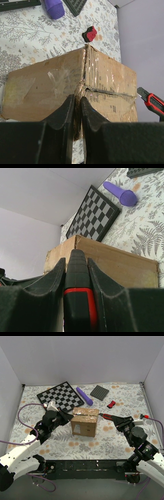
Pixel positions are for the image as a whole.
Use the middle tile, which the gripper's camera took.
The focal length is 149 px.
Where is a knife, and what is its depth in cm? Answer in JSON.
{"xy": [78, 275], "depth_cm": 9.9}
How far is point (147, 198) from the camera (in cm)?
42.2
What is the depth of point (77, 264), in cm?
11.6
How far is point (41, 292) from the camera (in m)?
0.070
